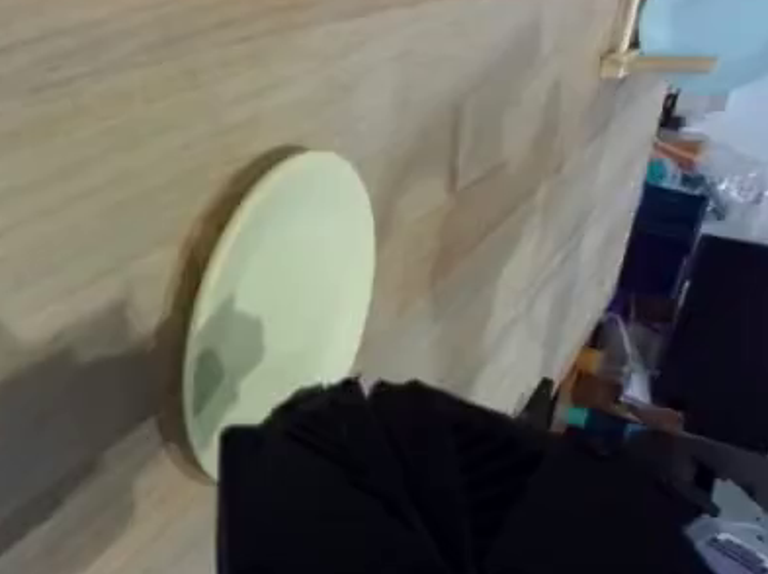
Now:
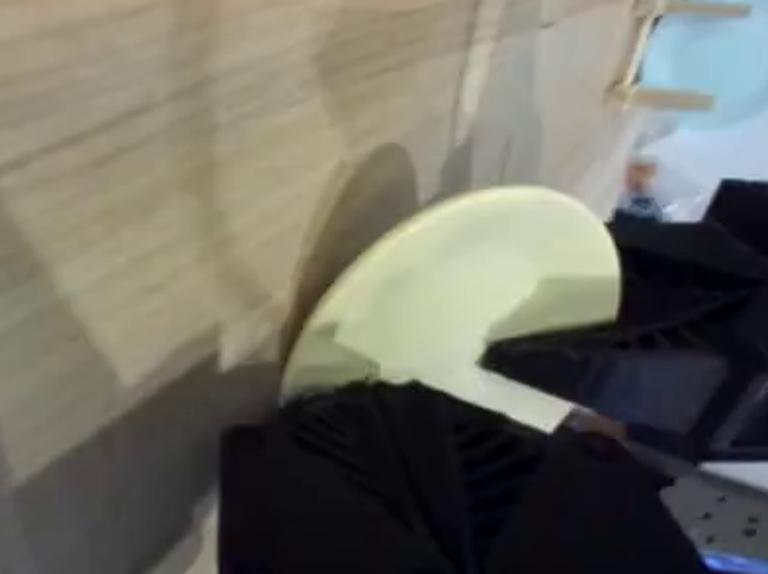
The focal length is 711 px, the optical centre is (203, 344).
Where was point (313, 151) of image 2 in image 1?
[175, 113]
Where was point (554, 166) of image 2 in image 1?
[534, 137]
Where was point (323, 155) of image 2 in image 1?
[190, 117]
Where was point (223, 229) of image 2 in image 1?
[71, 184]
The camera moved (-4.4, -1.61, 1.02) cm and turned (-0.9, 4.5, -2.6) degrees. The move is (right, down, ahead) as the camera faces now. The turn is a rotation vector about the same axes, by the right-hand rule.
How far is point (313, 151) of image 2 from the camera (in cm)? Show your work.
Match in image 1: (175, 113)
Lens distortion: small
With the camera's turn undone = (175, 113) rotated by (0.9, -4.5, 2.6) degrees = (129, 97)
Disparity in x = 129 - 313 = -184 px
Pixels from centre = 129 - 203 = -74 px
Depth = (focal length × move right - pixels from centre × move ahead) / disparity = (711 × (-4.4) - (-74) × 1.02) / (-184) = (-3128.4 - (-75.48)) / (-184) = -3052.92 / (-184) = 16.6 cm
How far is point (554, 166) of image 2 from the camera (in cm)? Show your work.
Match in image 1: (534, 137)
Lens distortion: small
With the camera's turn undone = (534, 137) rotated by (0.9, -4.5, 2.6) degrees = (479, 145)
Disparity in x = 479 - 554 = -75 px
Pixels from centre = 479 - 203 = 276 px
Depth = (focal length × move right - pixels from centre × move ahead) / disparity = (711 × (-4.4) - 276 × 1.02) / (-75) = (-3128.4 - 281.52) / (-75) = -3409.92 / (-75) = 45.5 cm
